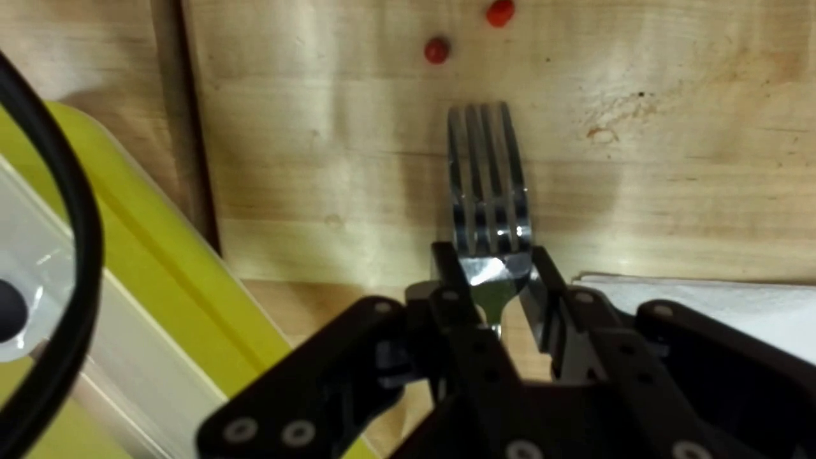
- Check the length of the silver fork.
- 0.076 m.
- Confirm or deny: the silver fork is wider than 0.01 m. (Y/N)
- Y.
- Please report the distance between the lens and the white napkin located at (769, 311).
- 0.176 m.
- How far does the camera sit from the silver fork?
- 0.160 m.
